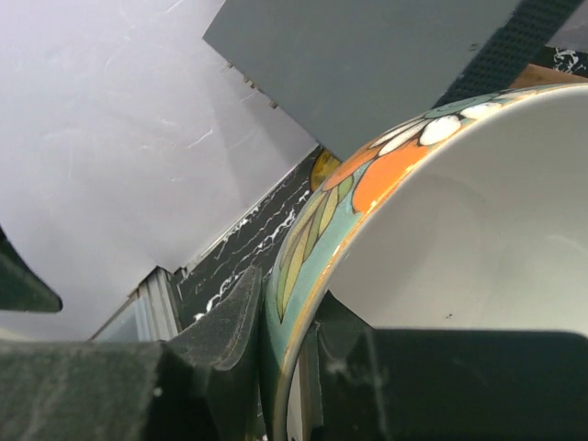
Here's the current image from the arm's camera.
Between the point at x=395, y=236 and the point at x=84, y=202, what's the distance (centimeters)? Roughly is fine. Around 69 centimeters.
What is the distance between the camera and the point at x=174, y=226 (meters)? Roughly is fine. 0.81 meters, roughly.
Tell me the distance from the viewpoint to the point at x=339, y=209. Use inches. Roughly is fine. Approximately 4 inches.
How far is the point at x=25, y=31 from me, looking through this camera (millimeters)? That's 552 millimeters.
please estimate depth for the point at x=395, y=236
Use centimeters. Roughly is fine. About 16 centimeters.
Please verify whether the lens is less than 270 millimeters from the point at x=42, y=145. no
